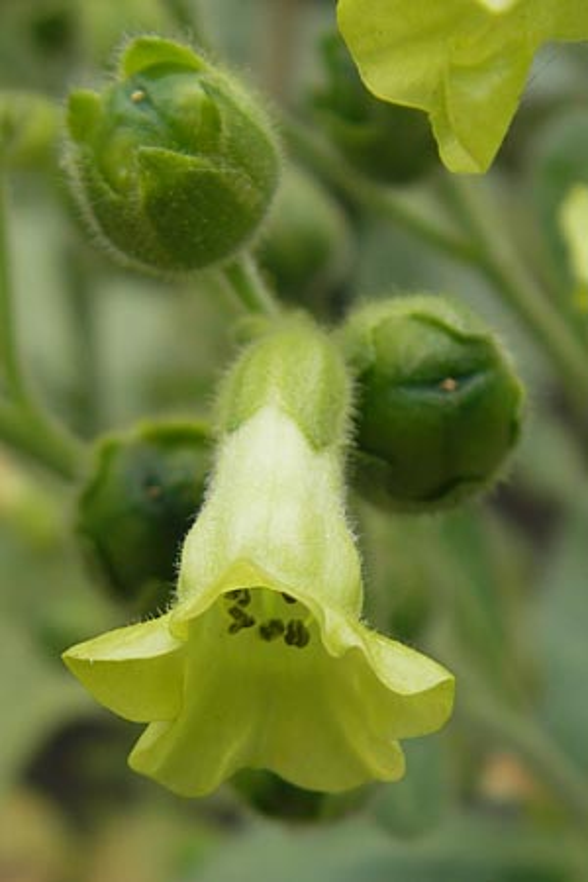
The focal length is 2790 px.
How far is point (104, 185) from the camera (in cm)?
11.2
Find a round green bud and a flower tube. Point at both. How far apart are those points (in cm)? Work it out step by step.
Round green bud: pixel (171, 159), depth ≈ 11.1 cm
Flower tube: pixel (269, 604), depth ≈ 10.9 cm
Offset across the image ≈ 1.8 cm
Depth offset = 11.1 - 10.9 = 0.2 cm
Total distance = sqrt(offset across the image^2 + depth offset^2) = sqrt(1.8^2 + 0.2^2) = 1.8 cm
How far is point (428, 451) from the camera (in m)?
0.12
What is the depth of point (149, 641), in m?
0.10
